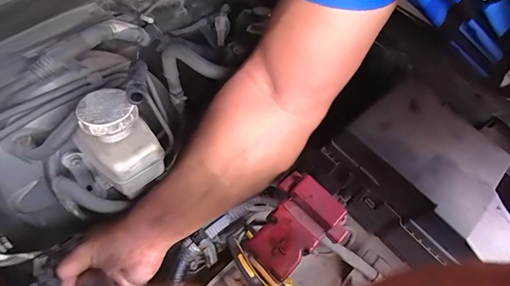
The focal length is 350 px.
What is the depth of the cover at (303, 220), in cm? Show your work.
Opposite edges: (329, 192), (259, 263)
Actual size ~ 10.0 cm
Size in the image = sqrt((329 - 259)**2 + (263 - 192)**2) = 100 px
Depth = focal length * actual size / size in the image = 350 * 10.0 / 100 = 35.0 cm
